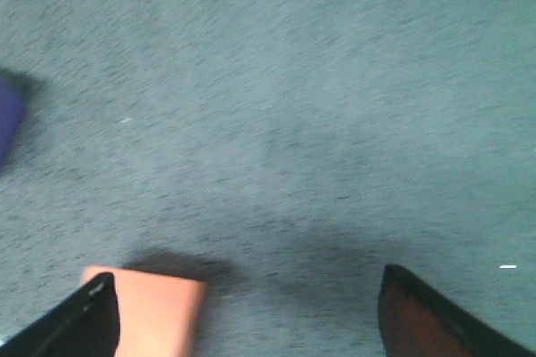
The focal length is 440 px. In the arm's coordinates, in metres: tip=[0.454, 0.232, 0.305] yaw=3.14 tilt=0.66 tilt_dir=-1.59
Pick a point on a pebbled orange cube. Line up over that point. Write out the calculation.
Pebbled orange cube: pixel (158, 305)
Where the gripper would land: (254, 313)
Error right in the picture ≈ -0.051 m
Error up in the picture ≈ 0.004 m
Picture right, in the arm's axes = (cos(yaw), sin(yaw)) = (cos(3.14), sin(3.14)) = (-1.000, 0.002)
Picture up, in the arm's axes = (-sin(yaw), cos(yaw)) = (-0.002, -1.000)
Move = error right × picture right + error up × picture up = -0.051 × (-1.000, 0.002) + 0.004 × (-0.002, -1.000) = (0.051, -0.004) m
Goal = tip + move = (0.454, 0.232) + (0.051, -0.004) = (0.505, 0.228) m
Distance to move = √(0.051² + (-0.004)²) = 0.051 m
Lined up to begin with (within 0.02 m)? 0.051 ≥ 0.02, so no
